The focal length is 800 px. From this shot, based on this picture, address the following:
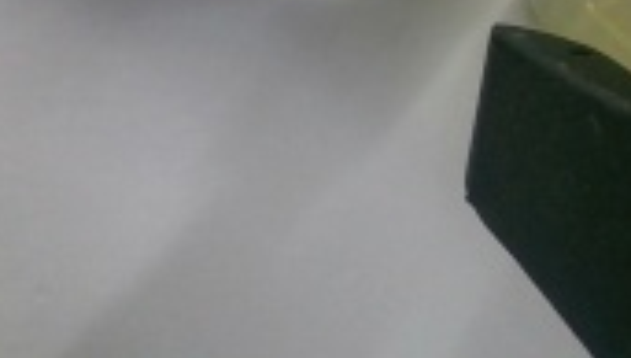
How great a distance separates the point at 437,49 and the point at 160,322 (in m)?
0.096

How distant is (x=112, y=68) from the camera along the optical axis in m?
0.176

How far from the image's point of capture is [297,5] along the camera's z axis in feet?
0.649

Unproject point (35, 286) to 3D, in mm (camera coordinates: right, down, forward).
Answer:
(-53, 20, 147)

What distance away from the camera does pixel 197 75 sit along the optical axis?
18.0cm

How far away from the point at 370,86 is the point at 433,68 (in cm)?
1.7

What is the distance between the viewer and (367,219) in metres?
0.171

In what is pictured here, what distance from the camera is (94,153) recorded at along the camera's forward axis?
0.164 metres

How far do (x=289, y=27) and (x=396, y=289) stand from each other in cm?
6.8

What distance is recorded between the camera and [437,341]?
161 mm

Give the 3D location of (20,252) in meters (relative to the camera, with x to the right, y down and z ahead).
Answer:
(-0.057, 0.015, 0.150)

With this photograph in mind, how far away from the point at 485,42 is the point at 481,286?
0.214ft

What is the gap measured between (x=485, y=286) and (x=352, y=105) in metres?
0.047

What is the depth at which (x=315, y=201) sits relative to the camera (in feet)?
0.558

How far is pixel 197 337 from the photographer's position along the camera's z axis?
15.0 centimetres

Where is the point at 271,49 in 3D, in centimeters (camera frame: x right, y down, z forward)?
(-1.1, -3.1, 18.9)

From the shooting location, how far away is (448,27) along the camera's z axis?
20.4cm
